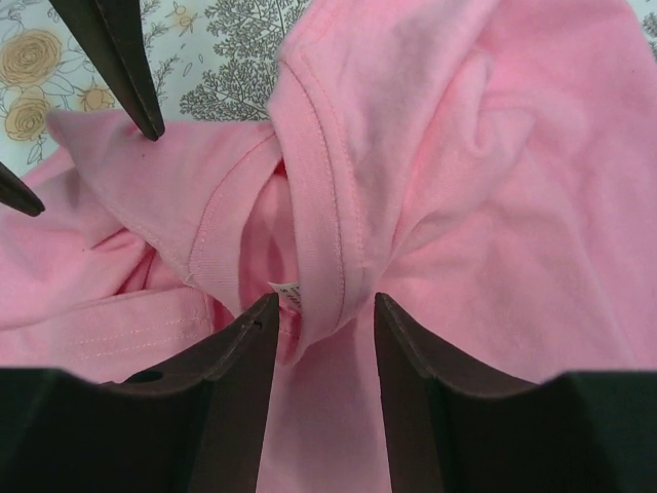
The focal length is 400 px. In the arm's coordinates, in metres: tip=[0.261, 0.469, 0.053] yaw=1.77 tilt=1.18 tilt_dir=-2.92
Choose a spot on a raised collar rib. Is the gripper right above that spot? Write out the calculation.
Raised collar rib: at (313, 205)
Going straight down, the gripper lands at: (325, 302)
Error right in the picture ≈ -0.003 m
Error up in the picture ≈ 0.031 m
Picture right, in the arm's axes = (cos(yaw), sin(yaw)) = (cos(1.77), sin(1.77)) = (-0.198, 0.980)
Picture up, in the arm's axes = (-sin(yaw), cos(yaw)) = (-0.980, -0.198)
Move = error right × picture right + error up × picture up = -0.003 × (-0.198, 0.980) + 0.031 × (-0.980, -0.198) = (-0.030, -0.009) m
Target = tip + move = (0.261, 0.469) + (-0.030, -0.009) = (0.231, 0.460) m
Length of the move = √((-0.030)² + (-0.009)²) = 0.031 m
Lined up (within 0.02 m)? 0.031 ≥ 0.02, so no
